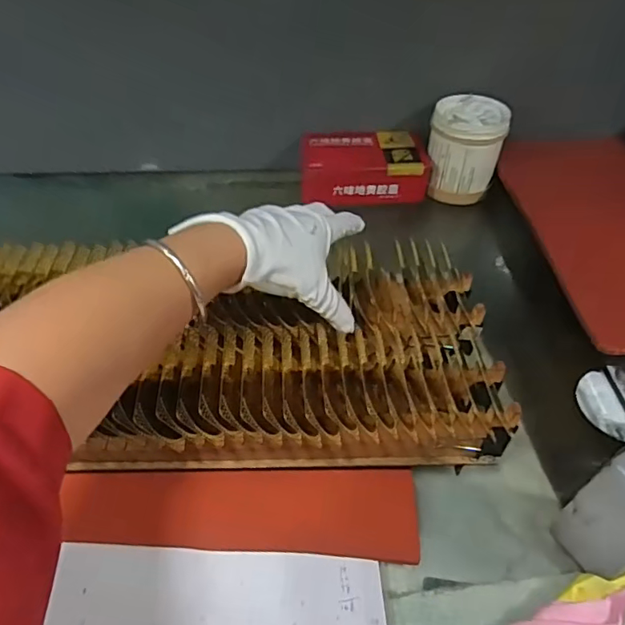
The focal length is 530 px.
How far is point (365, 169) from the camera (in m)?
0.675
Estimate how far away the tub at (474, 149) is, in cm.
69.2
